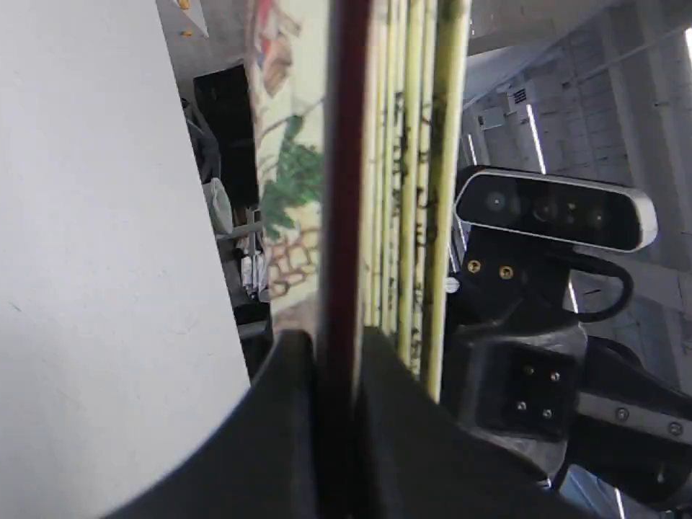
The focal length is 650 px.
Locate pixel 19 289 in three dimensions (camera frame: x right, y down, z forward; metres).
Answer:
(-0.156, 0.014, 0.307)

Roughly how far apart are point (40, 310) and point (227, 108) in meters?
3.318

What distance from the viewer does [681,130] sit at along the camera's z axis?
3964 millimetres

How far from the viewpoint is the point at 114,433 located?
0.378 metres

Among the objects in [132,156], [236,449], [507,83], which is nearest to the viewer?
[236,449]

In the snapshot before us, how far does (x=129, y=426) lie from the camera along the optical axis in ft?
1.307

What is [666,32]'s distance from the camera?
152.01 inches

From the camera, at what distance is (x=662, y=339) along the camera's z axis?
465.6 cm

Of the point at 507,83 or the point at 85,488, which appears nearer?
the point at 85,488

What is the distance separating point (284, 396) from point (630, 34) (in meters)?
4.671

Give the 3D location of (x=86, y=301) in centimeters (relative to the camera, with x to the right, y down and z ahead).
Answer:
(-15.0, 2.4, 37.3)

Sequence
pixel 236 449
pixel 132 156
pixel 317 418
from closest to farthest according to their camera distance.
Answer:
pixel 236 449, pixel 317 418, pixel 132 156

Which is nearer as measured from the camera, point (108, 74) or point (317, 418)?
point (317, 418)

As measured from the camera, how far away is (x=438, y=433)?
0.082m

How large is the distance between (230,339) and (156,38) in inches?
12.74

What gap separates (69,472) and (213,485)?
291 millimetres

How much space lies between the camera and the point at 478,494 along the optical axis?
0.219 ft

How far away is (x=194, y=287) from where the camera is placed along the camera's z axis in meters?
0.599

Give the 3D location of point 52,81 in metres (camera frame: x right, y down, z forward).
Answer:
(-0.181, -0.110, 0.390)

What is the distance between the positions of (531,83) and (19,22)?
17.710ft

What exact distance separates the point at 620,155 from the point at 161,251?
4.560m

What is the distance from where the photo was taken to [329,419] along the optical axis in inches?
4.04

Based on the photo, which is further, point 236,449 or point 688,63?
point 688,63
